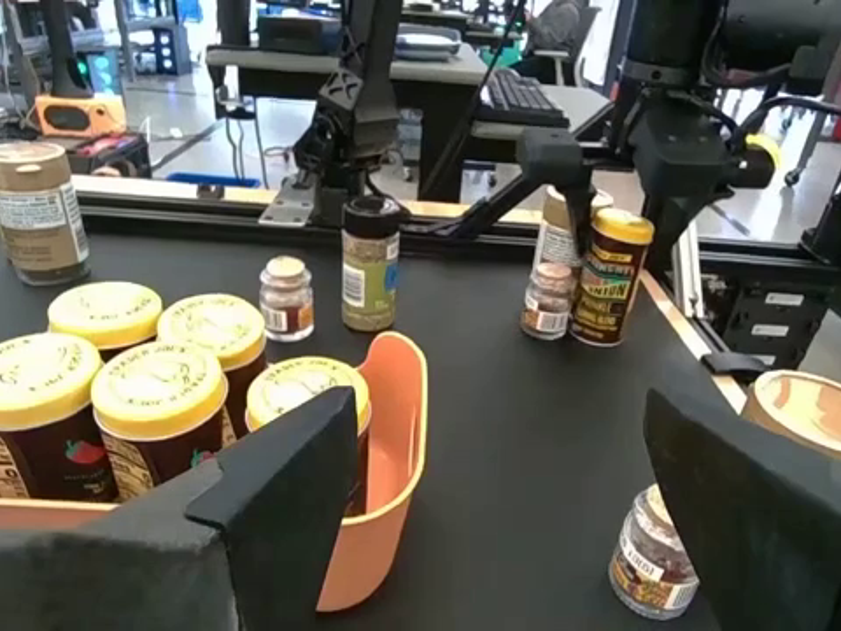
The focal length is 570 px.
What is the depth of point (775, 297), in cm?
66.8
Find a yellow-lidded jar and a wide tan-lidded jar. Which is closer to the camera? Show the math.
Yellow-lidded jar: at (158, 388), depth: about 22.1 cm
Wide tan-lidded jar: at (27, 172), depth: about 45.2 cm
Depths: 22.1 < 45.2
Answer: yellow-lidded jar
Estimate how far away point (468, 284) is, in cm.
57.7
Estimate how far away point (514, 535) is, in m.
0.313
